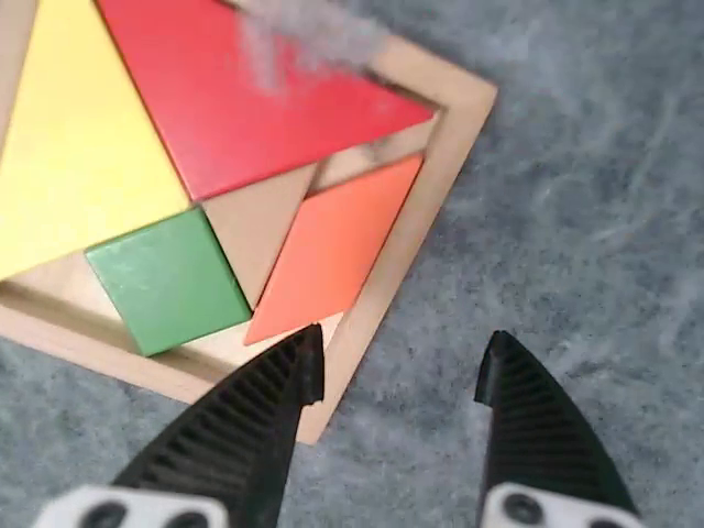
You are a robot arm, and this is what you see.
the orange parallelogram at pixel (331,248) depth: 14.1 centimetres
the surface at (23,344) depth: 14.6 centimetres
the surface at (267,28) depth: 12.2 centimetres
the surface at (606,32) depth: 13.2 centimetres
the surface at (10,502) depth: 17.6 centimetres
the surface at (6,108) depth: 12.6 centimetres
